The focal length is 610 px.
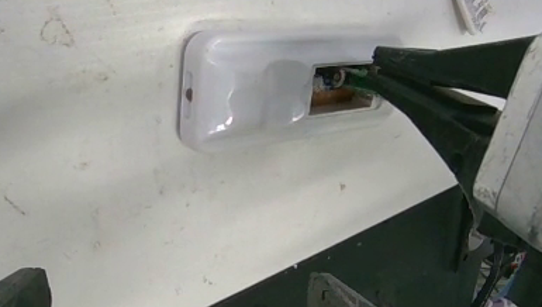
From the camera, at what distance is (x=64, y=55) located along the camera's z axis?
211 millimetres

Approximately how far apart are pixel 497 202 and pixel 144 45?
148 millimetres

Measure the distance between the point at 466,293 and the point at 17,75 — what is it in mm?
435

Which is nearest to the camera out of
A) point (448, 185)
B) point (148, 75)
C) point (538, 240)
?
point (538, 240)

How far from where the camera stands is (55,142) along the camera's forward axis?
0.715 feet

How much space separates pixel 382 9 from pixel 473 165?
0.142 m

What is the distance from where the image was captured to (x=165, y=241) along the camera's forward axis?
27.1cm

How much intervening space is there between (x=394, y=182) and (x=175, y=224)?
171 millimetres

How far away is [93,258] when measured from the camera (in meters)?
0.244

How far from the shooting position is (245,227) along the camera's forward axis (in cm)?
30.6

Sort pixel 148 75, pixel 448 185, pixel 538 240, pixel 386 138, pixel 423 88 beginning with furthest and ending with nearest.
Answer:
pixel 448 185, pixel 386 138, pixel 423 88, pixel 148 75, pixel 538 240

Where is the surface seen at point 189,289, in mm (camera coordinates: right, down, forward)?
(-40, 66, 291)

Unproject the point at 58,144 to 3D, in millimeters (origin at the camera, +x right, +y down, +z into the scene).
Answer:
(-79, -4, 219)

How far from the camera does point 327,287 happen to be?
0.427 feet

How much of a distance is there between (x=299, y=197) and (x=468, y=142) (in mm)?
125

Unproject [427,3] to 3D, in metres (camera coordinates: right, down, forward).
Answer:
(0.085, -0.082, 0.359)

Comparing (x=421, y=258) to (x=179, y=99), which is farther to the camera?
(x=421, y=258)

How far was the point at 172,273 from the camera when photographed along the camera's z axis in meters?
0.279

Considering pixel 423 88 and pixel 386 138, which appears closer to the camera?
pixel 423 88

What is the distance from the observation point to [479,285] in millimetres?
538

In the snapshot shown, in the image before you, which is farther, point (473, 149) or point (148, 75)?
point (148, 75)

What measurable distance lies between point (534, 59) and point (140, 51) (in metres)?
0.147

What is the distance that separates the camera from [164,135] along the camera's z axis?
0.253 metres
